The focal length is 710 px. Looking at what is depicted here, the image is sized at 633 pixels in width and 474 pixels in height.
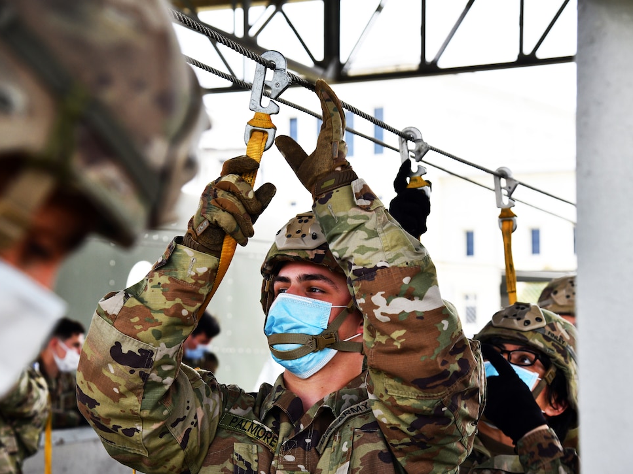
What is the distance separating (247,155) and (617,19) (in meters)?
1.26

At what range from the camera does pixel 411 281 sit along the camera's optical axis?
2.26 meters

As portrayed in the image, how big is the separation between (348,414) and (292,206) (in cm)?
2291

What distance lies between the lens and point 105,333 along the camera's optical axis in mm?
2309

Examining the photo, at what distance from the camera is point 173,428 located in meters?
2.36

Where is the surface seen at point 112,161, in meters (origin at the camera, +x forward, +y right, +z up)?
(0.71, -0.20, 0.08)

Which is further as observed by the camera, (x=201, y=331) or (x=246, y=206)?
(x=201, y=331)

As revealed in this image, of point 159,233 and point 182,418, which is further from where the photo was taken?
point 159,233

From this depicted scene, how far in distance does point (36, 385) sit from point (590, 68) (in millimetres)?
4382

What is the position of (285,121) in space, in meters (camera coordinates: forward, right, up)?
(27.58, -1.20, 4.50)

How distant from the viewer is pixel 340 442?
8.18 feet

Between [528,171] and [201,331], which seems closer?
[201,331]

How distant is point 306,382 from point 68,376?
3315mm

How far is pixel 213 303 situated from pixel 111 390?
171 inches

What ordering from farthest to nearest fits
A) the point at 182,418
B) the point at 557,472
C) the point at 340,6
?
the point at 340,6
the point at 557,472
the point at 182,418

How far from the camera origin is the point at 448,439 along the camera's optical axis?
92.2 inches

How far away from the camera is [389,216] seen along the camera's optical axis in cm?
237

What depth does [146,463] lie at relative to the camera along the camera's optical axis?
7.91 ft

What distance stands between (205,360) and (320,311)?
390 cm

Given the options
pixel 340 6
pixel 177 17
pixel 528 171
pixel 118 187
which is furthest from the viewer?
pixel 528 171

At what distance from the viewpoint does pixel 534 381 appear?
3579 millimetres

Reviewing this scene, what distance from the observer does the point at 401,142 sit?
2.92 metres

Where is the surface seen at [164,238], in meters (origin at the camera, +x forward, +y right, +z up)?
(6.23, -1.33, -0.02)
